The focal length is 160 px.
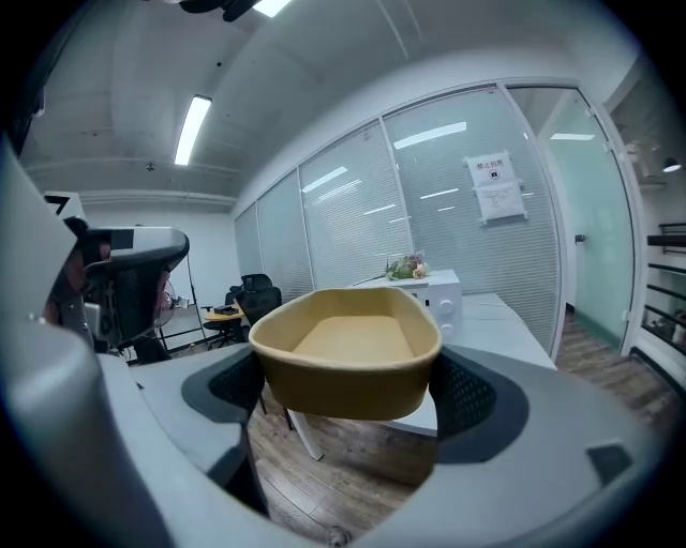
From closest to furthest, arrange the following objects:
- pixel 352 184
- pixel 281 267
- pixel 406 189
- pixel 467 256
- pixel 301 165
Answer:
pixel 467 256 < pixel 406 189 < pixel 352 184 < pixel 301 165 < pixel 281 267

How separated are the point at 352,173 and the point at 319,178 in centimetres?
45.0

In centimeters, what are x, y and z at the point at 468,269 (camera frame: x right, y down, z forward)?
(96.0, -0.6, 107.0)

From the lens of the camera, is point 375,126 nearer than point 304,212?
Yes

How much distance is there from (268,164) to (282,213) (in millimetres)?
1074

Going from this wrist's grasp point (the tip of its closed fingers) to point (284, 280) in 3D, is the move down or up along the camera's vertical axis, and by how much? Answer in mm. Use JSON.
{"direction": "down", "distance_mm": 115}

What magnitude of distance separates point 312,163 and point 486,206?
74.96 inches

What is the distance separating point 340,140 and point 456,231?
60.61 inches

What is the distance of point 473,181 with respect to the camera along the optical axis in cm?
95.1

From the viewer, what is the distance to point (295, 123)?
1.894m

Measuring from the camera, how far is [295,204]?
2.050 meters

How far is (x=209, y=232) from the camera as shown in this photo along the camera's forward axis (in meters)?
3.063

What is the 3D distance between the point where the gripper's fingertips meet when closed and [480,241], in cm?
138.8

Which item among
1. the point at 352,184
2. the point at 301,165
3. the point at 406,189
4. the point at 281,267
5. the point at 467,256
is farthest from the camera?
the point at 281,267

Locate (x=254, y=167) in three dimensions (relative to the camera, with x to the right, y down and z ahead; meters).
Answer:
(-1.770, -2.024, 2.642)

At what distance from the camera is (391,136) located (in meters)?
1.228

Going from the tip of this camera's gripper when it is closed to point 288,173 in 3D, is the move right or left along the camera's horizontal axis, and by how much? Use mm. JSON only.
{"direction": "left", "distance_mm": 792}

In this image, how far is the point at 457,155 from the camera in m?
0.972

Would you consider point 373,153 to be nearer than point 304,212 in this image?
Yes

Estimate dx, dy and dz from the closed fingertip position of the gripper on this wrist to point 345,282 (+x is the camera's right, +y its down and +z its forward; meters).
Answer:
(0.021, 0.078, 1.633)

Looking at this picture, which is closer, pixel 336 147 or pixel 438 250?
pixel 438 250

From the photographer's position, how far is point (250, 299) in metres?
1.583

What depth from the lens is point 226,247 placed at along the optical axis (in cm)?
332.4

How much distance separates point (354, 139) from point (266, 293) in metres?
1.886

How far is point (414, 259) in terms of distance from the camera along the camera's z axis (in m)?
0.679

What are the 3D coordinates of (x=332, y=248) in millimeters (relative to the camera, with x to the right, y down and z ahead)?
(-128, -234, 1778)

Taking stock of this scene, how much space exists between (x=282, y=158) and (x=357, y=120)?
1.332 metres
